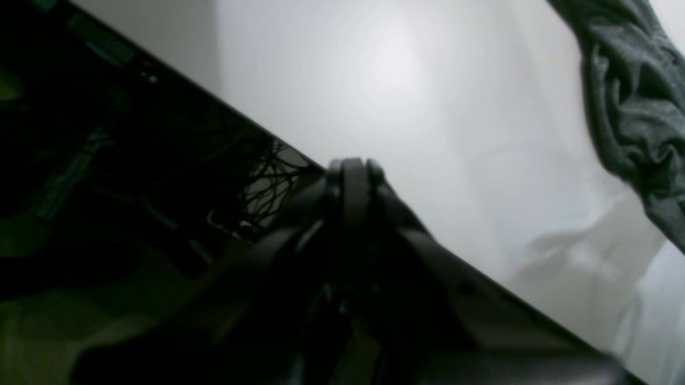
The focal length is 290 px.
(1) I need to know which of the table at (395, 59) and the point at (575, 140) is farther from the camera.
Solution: The point at (575, 140)
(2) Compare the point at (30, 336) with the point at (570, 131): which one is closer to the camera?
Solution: The point at (570, 131)
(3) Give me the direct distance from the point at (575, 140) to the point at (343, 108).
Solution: 0.22 meters
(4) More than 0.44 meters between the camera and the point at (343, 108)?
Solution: No
